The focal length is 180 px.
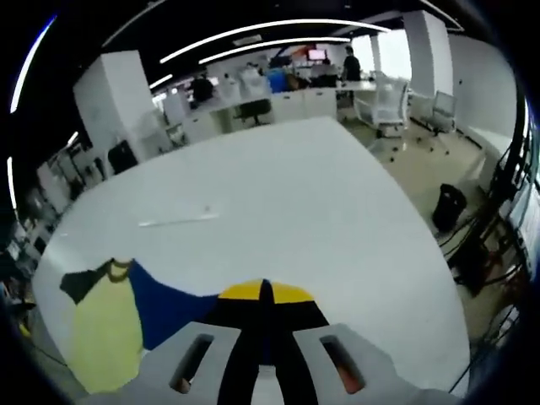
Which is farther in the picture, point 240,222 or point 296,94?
point 296,94

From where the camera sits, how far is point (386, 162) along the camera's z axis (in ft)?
5.366

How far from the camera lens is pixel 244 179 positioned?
1.689ft

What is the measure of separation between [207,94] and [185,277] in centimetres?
424.9

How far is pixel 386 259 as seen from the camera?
9.53 inches

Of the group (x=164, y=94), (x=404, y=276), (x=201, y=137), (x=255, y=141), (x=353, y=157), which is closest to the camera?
(x=404, y=276)

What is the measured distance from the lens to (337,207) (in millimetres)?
357

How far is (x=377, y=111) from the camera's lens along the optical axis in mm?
1369

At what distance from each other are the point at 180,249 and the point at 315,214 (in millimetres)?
305

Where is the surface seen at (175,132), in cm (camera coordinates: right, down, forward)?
(-185.5, -142.7, 311.9)

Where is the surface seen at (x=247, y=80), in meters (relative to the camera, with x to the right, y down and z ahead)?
(-0.238, -1.504, 1.824)

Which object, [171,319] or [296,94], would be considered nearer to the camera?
[171,319]

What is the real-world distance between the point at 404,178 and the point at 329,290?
1.776m

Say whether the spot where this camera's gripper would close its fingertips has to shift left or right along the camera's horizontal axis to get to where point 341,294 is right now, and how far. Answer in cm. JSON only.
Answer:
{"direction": "right", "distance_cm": 9.9}

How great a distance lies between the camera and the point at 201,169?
637 millimetres

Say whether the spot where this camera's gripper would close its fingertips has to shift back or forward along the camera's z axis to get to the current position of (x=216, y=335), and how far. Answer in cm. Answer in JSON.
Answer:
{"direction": "back", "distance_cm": 7.7}

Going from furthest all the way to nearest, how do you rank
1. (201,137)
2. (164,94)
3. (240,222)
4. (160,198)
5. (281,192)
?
(164,94) > (201,137) > (160,198) > (281,192) > (240,222)

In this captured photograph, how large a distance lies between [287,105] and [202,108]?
4.132 feet

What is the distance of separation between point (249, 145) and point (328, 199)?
17.60 inches

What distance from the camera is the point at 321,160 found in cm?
50.6

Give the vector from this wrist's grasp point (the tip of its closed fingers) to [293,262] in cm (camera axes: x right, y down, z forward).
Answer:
(3.3, 4.5, 15.9)

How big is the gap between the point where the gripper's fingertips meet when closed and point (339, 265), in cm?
17.7

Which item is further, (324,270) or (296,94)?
(296,94)

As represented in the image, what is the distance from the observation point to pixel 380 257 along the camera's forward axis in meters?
0.248

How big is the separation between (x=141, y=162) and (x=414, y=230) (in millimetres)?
3127

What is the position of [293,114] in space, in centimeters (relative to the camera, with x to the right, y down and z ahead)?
(31.6, -107.0, 196.4)

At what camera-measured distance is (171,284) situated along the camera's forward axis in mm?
291
